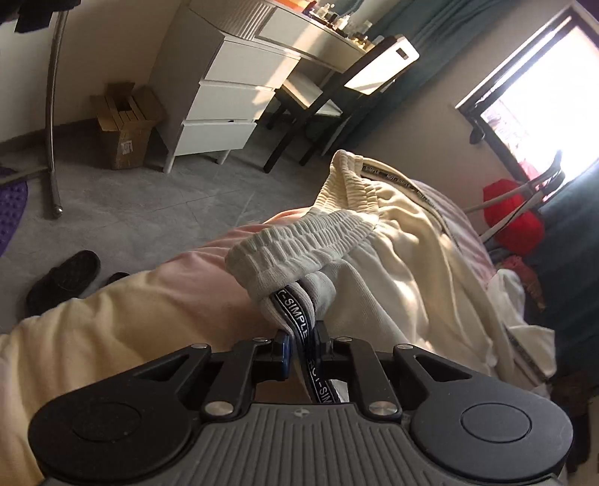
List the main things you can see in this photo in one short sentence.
There is a bed with clothing on it, a white dressing table with drawers, a chair, an open cardboard box, a dark shoe, a window, curtains and a black gripper.
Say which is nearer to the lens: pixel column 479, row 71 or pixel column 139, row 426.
I'd say pixel column 139, row 426.
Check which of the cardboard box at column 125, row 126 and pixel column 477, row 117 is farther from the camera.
Pixel column 477, row 117 is the more distant one.
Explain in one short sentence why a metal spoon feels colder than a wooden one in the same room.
Metal conducts heat away from your hand faster than wood does, so it feels colder.
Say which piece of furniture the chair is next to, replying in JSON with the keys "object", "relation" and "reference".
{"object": "chair", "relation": "next to", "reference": "white dressing table with drawers"}
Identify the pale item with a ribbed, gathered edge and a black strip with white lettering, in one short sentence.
It is a light-coloured piece of clothing with an elasticated edge.
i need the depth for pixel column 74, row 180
74.2 centimeters or so.
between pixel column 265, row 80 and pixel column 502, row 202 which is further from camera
I think pixel column 502, row 202.
